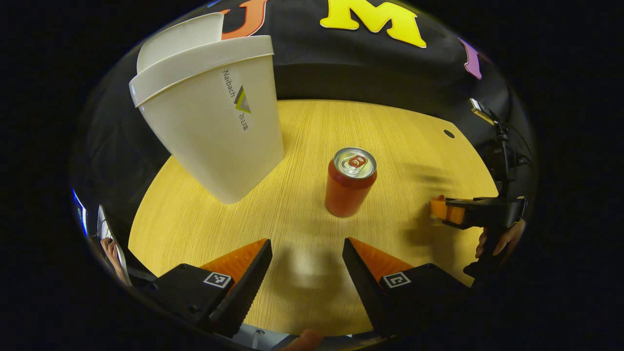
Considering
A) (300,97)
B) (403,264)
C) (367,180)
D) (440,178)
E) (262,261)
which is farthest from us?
(300,97)

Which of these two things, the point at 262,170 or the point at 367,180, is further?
the point at 262,170

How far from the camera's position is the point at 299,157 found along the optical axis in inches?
12.85

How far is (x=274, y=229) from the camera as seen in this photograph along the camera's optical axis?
9.12 inches

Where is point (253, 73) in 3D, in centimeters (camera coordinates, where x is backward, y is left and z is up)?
(-14.5, 7.2, 15.2)

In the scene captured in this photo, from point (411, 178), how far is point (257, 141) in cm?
30.9

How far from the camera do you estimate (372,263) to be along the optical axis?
93mm

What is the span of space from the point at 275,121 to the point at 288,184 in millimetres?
130

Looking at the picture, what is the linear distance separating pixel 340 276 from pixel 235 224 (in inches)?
7.56

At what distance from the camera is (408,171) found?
11.43 inches

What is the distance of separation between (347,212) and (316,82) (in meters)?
0.450

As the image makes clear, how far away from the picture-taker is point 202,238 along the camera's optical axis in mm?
212

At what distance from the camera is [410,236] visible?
0.208 meters

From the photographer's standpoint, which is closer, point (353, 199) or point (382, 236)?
point (353, 199)

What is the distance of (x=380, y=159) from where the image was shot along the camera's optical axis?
31.6 centimetres

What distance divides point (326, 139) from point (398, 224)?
0.865ft

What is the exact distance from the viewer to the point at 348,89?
16.87 inches

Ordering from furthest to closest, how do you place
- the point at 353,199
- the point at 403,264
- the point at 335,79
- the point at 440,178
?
the point at 335,79 > the point at 440,178 > the point at 353,199 > the point at 403,264

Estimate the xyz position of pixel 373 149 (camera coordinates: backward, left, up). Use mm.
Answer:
(-335, -146, 79)

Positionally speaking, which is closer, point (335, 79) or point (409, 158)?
point (409, 158)

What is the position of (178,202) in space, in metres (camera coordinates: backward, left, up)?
(-0.254, 0.297, -0.059)

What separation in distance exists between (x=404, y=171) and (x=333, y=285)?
0.282m

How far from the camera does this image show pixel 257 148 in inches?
9.42
